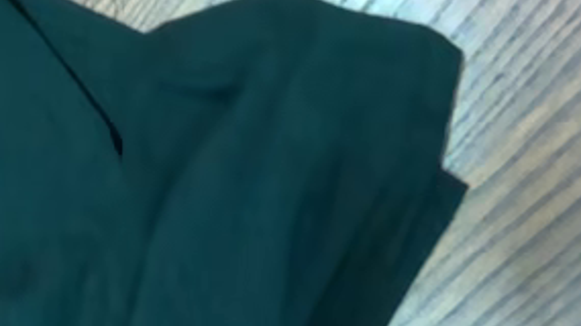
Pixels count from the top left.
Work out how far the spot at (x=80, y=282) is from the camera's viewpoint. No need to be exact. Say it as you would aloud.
twenty-eight centimetres
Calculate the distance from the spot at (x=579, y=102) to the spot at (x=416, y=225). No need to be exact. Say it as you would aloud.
seven centimetres
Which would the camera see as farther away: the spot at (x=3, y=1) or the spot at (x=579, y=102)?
the spot at (x=3, y=1)
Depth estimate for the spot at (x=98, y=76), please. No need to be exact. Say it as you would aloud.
twenty-seven centimetres
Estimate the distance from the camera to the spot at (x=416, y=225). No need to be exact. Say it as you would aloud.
twenty-five centimetres
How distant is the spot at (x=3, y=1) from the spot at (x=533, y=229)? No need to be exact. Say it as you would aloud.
twenty-three centimetres
